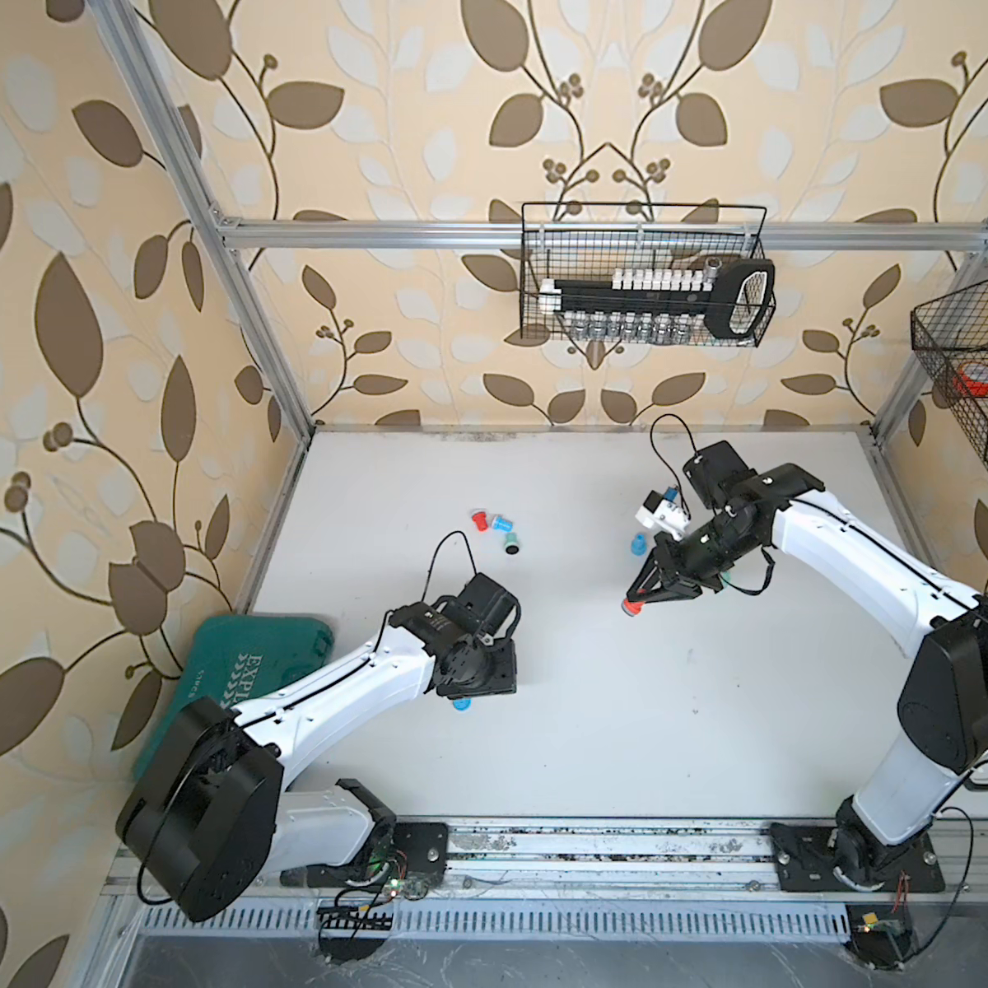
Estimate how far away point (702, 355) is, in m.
1.128
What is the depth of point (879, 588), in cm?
51.9
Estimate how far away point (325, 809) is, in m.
0.583
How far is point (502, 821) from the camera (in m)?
0.787
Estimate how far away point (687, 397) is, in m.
1.210
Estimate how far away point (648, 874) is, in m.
0.747
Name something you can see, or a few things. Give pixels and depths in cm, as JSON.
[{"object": "socket rail tool black", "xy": [736, 295], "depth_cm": 84.5}]
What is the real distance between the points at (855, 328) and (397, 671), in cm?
97.3
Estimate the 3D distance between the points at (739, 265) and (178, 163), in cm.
78.6
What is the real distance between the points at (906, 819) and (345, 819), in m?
0.556
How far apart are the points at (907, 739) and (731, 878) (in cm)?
35.7
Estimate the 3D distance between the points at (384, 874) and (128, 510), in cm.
55.8
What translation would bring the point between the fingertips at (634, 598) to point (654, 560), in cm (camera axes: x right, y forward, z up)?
2.2, -3.4, 5.5
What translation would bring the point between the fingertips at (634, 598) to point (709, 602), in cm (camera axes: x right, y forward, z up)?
9.2, -2.9, 0.1
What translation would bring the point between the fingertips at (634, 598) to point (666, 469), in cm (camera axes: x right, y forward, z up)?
4.5, 1.4, 17.2
